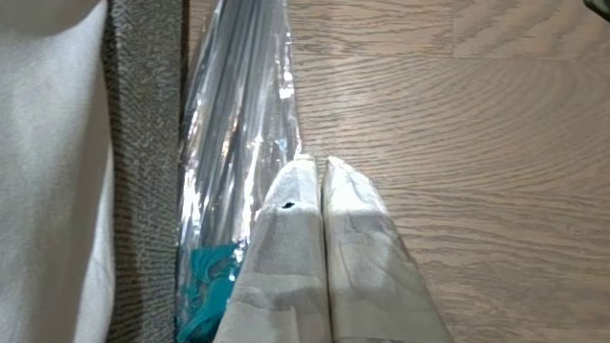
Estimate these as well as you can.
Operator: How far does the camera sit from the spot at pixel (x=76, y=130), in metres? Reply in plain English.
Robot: The range from the camera to the spot at pixel (x=76, y=130) is 0.218 m.
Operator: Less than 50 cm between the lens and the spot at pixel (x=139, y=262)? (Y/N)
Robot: Y
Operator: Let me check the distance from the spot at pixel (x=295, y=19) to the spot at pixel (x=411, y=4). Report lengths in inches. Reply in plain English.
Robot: The direct distance between the spot at pixel (x=295, y=19) and the spot at pixel (x=411, y=4) works out to 4.6 in.
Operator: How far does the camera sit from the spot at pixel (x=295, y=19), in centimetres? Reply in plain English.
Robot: The distance between the lens and the spot at pixel (x=295, y=19) is 63.5 cm.
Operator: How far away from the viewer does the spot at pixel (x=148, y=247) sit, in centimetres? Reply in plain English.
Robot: From the viewpoint of this photo, the spot at pixel (x=148, y=247) is 36.7 cm away.
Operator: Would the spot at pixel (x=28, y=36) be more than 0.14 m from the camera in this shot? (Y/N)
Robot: Y
